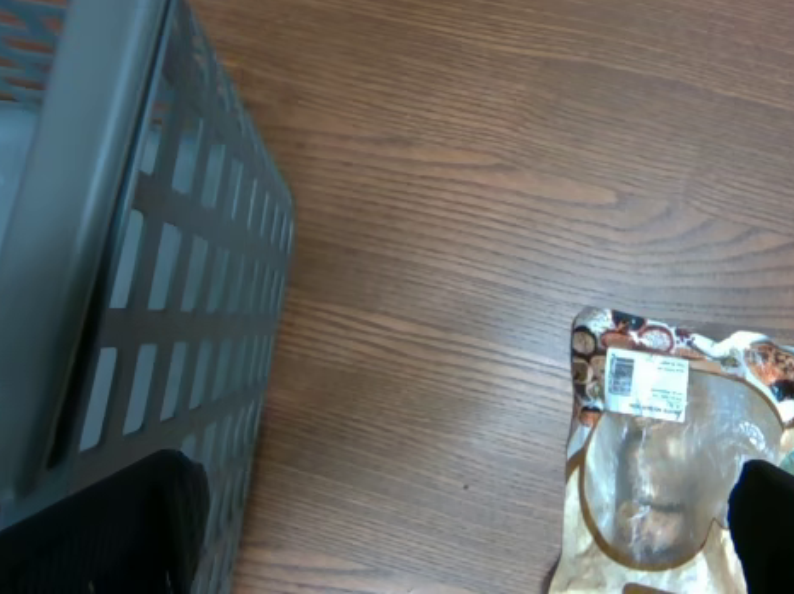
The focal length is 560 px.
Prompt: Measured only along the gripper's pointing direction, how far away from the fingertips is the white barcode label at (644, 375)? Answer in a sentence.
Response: That'd be 21.2 cm.

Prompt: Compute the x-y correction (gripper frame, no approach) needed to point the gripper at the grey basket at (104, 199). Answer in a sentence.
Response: It's 6.9 cm left and 4.1 cm up in the gripper's frame.

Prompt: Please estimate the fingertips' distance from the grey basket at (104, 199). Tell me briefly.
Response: 8.6 cm away.

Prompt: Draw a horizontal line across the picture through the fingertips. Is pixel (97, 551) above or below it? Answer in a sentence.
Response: In the picture, pixel (97, 551) is below the fingertips.

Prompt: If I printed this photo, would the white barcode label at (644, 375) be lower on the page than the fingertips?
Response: No.

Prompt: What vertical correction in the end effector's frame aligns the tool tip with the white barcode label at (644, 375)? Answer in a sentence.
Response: Move the gripper 12.5 cm down.

